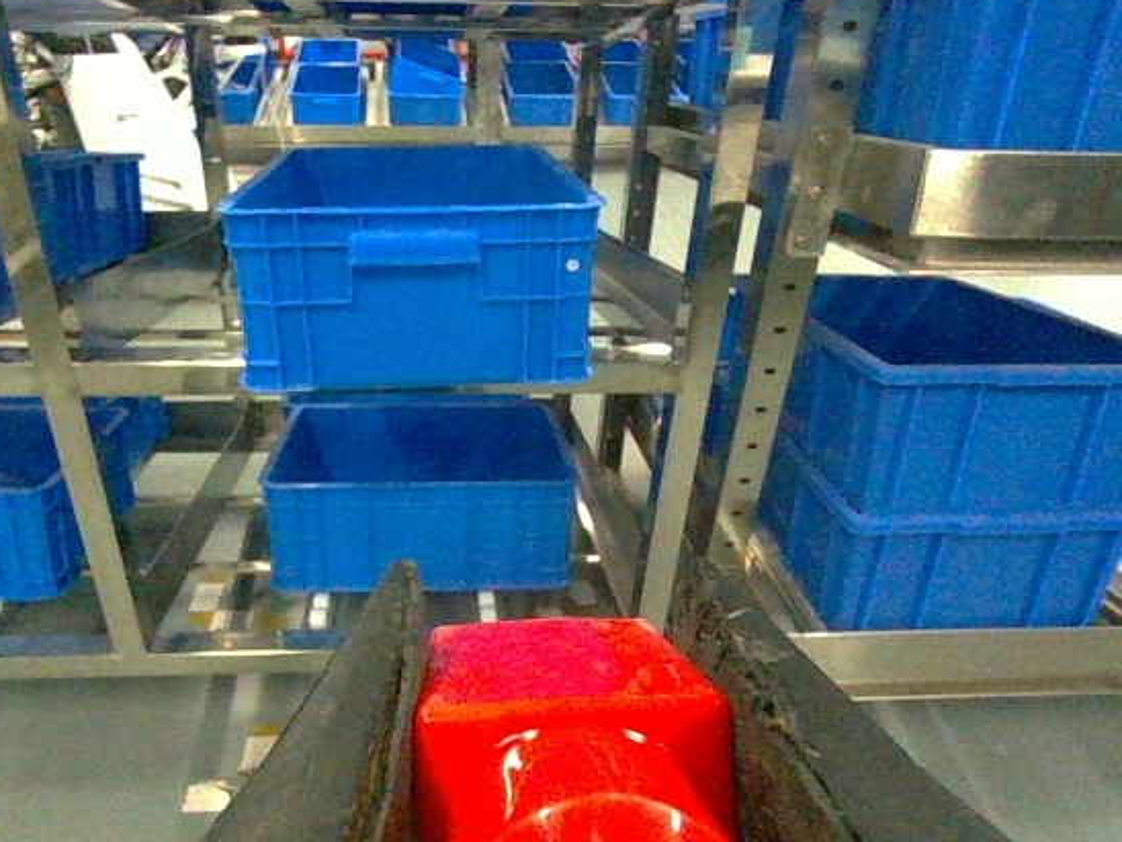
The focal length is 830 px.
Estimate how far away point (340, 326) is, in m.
0.701
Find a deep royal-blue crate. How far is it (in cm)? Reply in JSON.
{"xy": [873, 572], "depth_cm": 92.0}
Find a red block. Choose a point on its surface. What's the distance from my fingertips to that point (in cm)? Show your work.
Where the fingertips would meet: at (550, 592), depth ≈ 10.1 cm
Red block: at (574, 740), depth ≈ 7.7 cm
Forward = object depth − fingertip depth = 7.7 − 10.1 = -2.4 cm
Right of the fingertips ≈ 0.0 cm
Down from the fingertips ≈ 0.9 cm
Total distance = √(forward² + right² + down²) = √((-2.4)² + 0.0² + 0.9²) = 2.6 cm
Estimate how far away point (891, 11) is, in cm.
73.3
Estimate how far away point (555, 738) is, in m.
0.077
